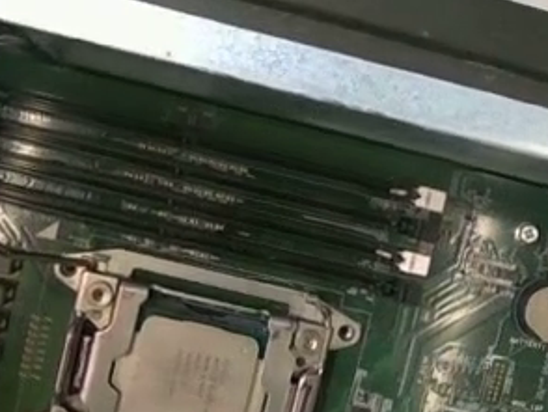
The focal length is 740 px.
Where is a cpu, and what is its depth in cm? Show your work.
Pixel: (196, 379)
Endpoints: (114, 372), (248, 404)
Size in the image = sqrt((248 - 114)^2 + (404 - 372)^2) = 138 px
Actual size ≈ 4.5 cm
Depth = focal length * actual size / size in the image = 740 * 4.5 / 138 = 24.1 cm
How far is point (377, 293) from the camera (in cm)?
24.4
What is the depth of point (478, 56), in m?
0.096
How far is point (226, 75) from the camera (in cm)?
9.4
